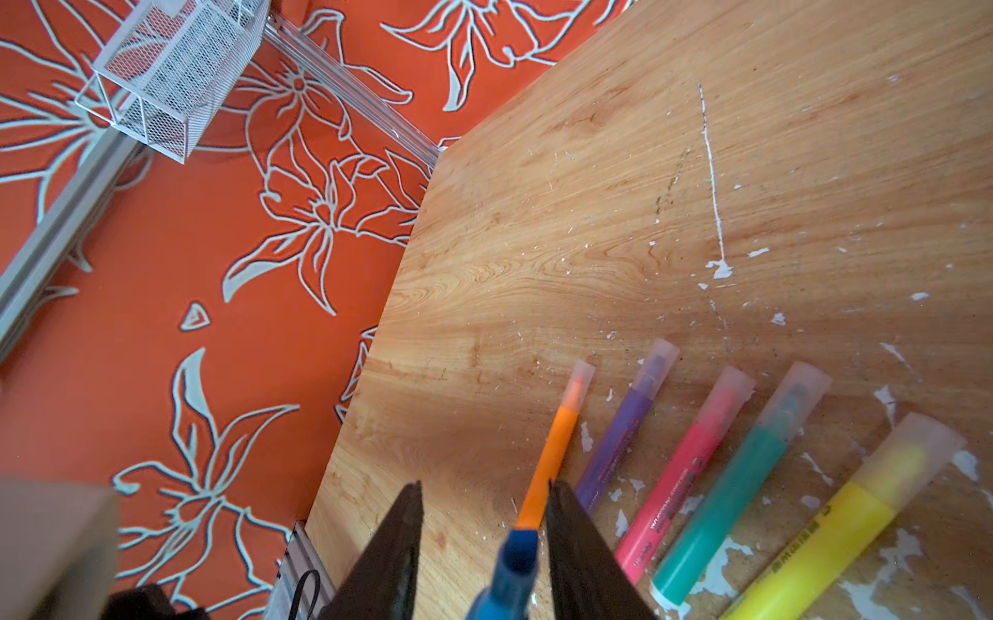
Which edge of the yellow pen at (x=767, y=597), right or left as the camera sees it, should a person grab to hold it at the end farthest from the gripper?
right
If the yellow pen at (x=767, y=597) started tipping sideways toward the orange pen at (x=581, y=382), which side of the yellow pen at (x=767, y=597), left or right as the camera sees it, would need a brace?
left
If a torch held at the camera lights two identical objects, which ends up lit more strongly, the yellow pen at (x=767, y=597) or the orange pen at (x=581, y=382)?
the yellow pen
